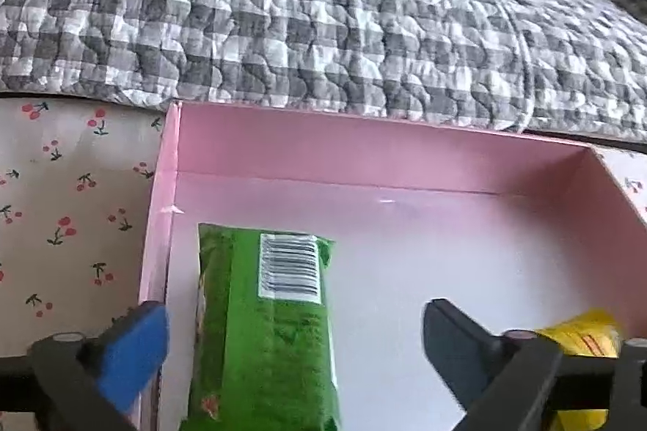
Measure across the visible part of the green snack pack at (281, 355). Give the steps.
True size ≈ 4.4 cm
Edges: (195, 347), (331, 361)
Size in the image = √((331 − 195)² + (361 − 347)²) = 137 px
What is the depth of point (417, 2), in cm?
35.7
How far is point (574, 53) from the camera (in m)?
0.381
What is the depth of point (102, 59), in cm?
29.4
